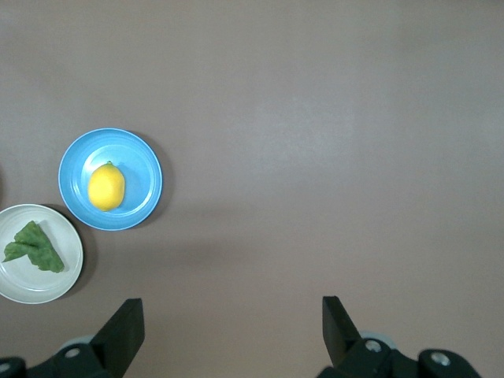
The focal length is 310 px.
i need the depth for the lettuce at column 34, row 246
Answer: 59.9 centimetres, roughly.
what depth is the blue plate at column 135, row 157 at
Answer: Approximately 59.9 centimetres.
How long is the lemon at column 106, row 188 physically?
Answer: About 8.7 centimetres.
